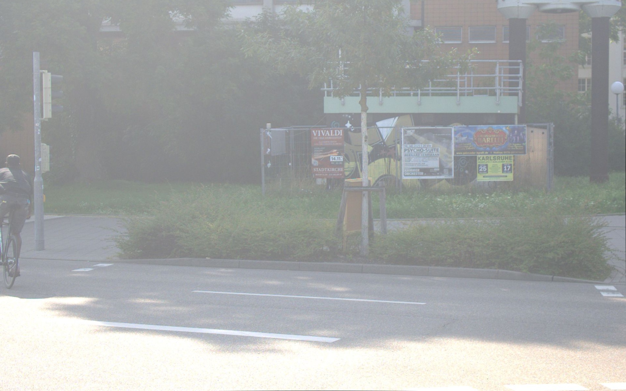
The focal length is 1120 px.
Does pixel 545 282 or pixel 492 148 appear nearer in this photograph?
pixel 545 282

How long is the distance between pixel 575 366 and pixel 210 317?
13.4 ft

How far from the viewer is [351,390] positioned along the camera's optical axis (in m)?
7.75

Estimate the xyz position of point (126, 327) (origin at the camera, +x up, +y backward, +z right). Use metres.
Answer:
(-1.30, -10.77, -1.78)

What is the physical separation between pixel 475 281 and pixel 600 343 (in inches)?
208

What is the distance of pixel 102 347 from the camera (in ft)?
31.7

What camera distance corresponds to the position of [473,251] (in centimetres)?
1623

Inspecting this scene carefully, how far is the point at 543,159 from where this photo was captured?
27.2 metres

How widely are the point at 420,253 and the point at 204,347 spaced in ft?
23.9

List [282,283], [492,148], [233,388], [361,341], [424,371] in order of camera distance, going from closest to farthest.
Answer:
[233,388]
[424,371]
[361,341]
[282,283]
[492,148]

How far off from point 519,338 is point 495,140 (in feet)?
52.8

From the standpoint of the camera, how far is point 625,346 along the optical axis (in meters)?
9.82

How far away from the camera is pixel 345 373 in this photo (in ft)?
27.7

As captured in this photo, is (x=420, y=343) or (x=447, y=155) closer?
(x=420, y=343)

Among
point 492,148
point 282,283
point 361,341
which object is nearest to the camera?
point 361,341

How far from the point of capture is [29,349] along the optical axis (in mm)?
9500

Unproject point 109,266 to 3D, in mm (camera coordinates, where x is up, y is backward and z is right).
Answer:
(-1152, -17239, -3103)

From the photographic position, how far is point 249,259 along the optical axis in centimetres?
1730

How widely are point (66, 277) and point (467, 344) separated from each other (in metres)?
7.25

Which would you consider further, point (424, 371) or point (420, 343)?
point (420, 343)

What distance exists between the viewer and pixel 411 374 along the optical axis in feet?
27.7

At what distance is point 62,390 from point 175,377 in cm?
85

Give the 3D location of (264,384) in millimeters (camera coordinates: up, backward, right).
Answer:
(-1370, -7988, -331)
